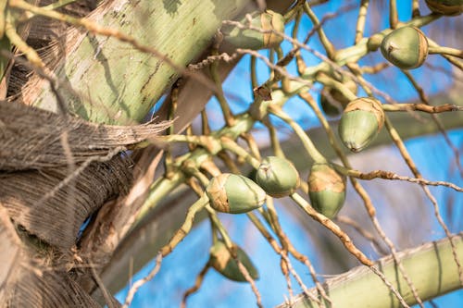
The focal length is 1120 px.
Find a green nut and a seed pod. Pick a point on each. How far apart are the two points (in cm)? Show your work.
Green nut: pixel (256, 35), depth ≈ 95.3 cm
Seed pod: pixel (234, 193), depth ≈ 92.6 cm
Gap across the image ≈ 13.5 cm
Depth gap = 95.3 - 92.6 = 2.7 cm
Distance = √(gap across the image² + depth gap²) = √(13.5² + 2.7²) = 13.8 cm
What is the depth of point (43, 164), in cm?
86.3
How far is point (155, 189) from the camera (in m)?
1.05
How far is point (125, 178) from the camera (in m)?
0.98
